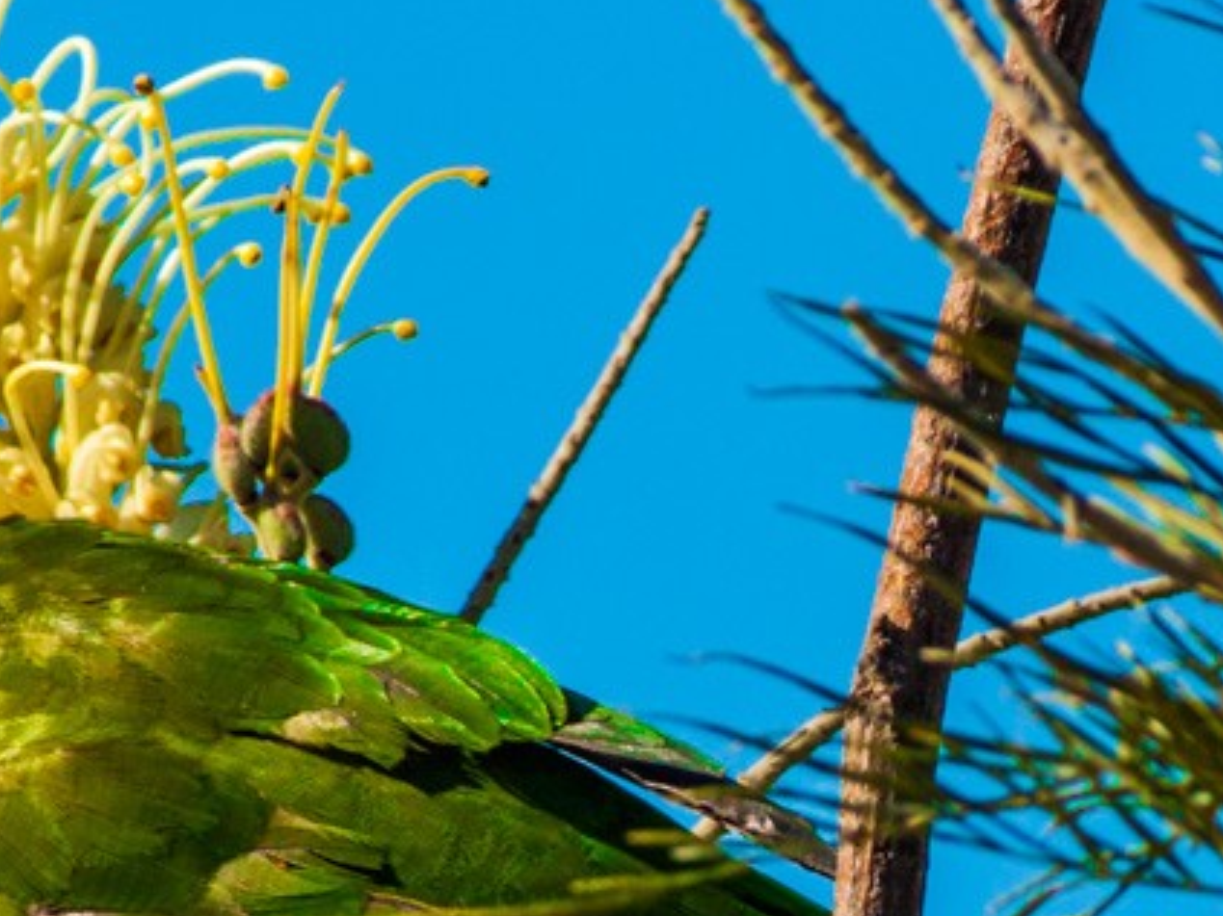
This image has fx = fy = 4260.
How wide does the hand have to open to take the thin twig at (585, 420)? (in cm)
0.3
How far away does the bird at (287, 833) sit from the point where this was shot? (in cm)
54.0
How far off is the thin twig at (585, 420) from the bird at (287, 833)? (in cm)
8.4
